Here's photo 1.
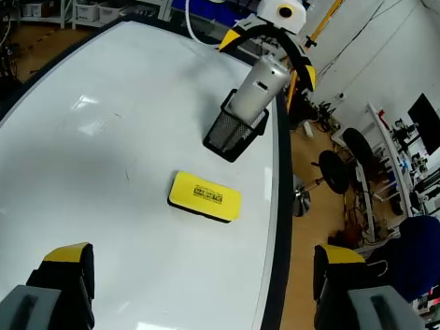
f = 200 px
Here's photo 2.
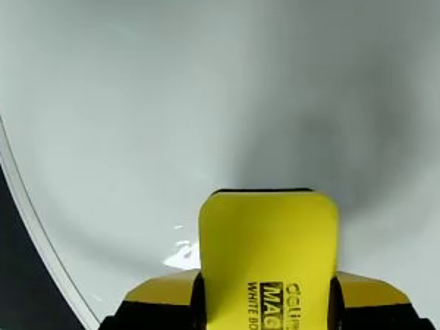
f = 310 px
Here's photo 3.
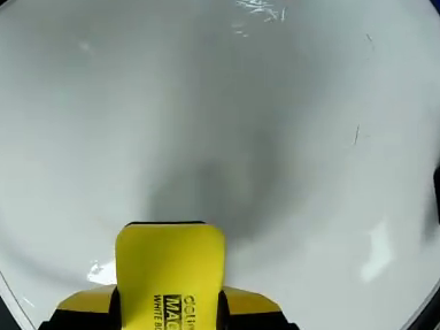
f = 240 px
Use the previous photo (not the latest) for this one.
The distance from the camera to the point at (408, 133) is 146 mm.
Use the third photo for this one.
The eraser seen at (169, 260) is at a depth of 90 mm.
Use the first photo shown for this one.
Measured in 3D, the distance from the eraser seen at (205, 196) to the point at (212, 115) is 202 mm.
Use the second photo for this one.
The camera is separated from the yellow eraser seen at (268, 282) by 95 mm.
